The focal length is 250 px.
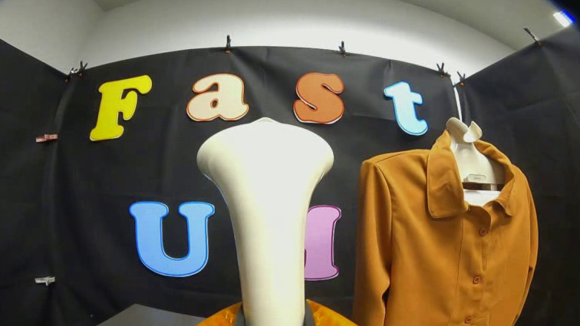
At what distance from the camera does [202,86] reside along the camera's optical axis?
3.202 ft

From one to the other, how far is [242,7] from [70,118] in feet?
3.637

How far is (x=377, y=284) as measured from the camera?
0.973 ft

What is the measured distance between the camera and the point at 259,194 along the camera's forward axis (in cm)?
11.6

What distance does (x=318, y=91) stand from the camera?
1017mm

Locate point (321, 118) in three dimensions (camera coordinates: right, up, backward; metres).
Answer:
(0.127, 0.206, -0.992)

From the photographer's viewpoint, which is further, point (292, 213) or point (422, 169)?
point (422, 169)

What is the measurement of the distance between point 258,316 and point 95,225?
1.107 meters

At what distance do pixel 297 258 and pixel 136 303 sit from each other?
3.693 feet

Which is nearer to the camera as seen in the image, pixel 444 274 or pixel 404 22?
pixel 444 274

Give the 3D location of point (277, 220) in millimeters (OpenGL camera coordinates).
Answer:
(-6, -30, -113)

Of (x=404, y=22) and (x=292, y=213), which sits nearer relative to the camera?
(x=292, y=213)

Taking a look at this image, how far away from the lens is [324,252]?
2.874 feet

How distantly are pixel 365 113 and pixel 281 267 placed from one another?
3.299 ft

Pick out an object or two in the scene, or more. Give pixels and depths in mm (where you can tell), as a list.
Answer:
- pale hanger form (470,158)
- shirt (443,254): 287 mm
- garment steamer (268,231): 111 mm

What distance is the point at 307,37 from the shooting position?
1.108 metres

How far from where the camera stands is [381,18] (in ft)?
3.998

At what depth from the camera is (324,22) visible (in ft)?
3.774
